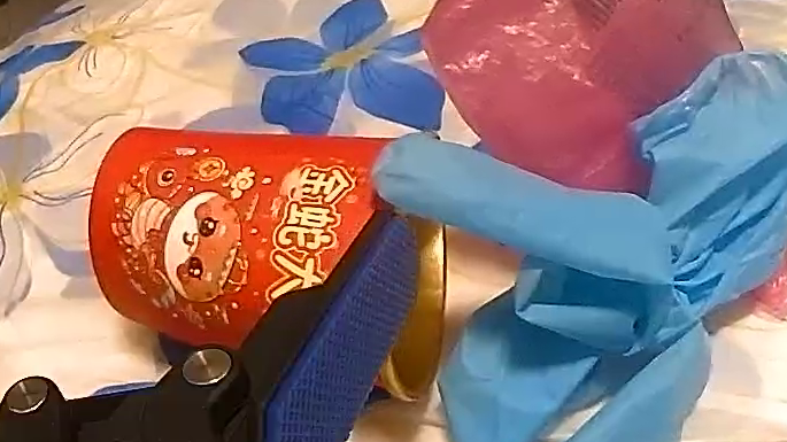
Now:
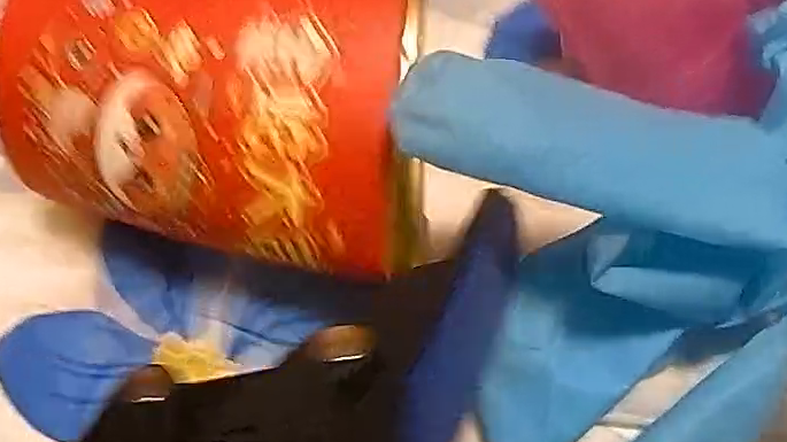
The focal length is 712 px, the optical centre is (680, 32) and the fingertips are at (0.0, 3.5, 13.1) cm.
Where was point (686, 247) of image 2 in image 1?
[584, 281]
